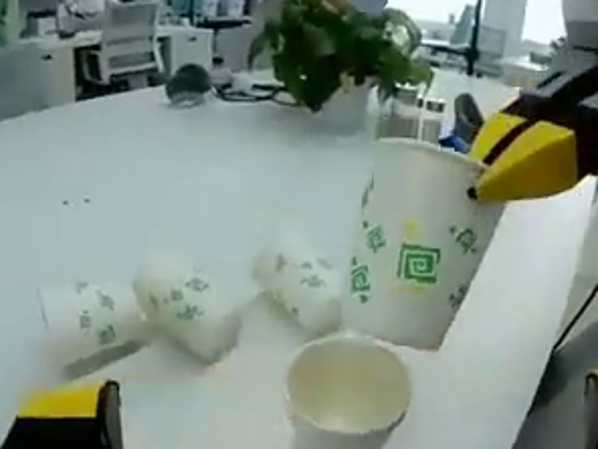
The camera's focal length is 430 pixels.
**Question:** If a sonar at the camera pinged, whose echo would come back last, the tilted cup or the potted plant? Format: JSON
**Answer:** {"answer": "the potted plant"}

**Question:** Which direction should the tilted cup be pushed, toward the camera or away from the camera, so it ends up the same distance from the lens as the potted plant? Format: JSON
**Answer:** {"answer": "away from the camera"}

